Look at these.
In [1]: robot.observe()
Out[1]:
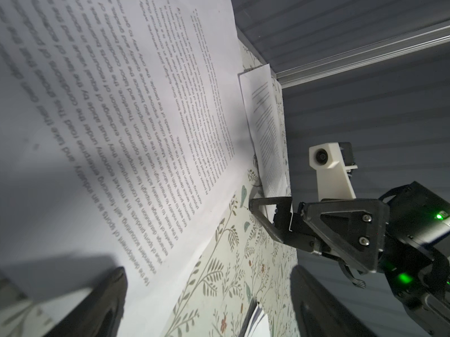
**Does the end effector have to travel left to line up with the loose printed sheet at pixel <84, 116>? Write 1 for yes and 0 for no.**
1

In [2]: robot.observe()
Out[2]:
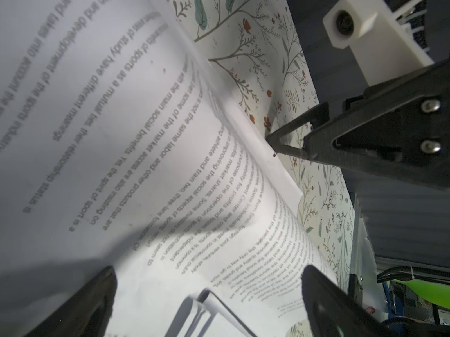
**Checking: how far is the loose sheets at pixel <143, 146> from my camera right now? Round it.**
4 inches

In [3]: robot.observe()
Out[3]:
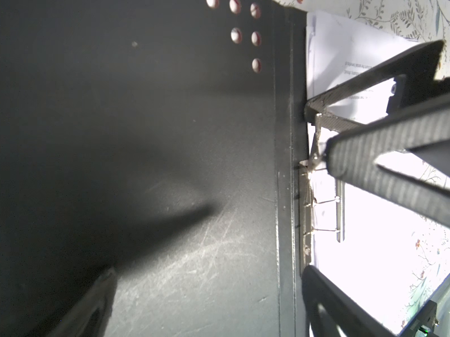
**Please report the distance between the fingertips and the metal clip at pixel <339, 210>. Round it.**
6 inches

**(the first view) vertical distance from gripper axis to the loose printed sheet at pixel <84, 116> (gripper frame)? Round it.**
up 3 inches

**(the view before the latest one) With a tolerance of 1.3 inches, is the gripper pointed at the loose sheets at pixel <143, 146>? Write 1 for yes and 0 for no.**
0

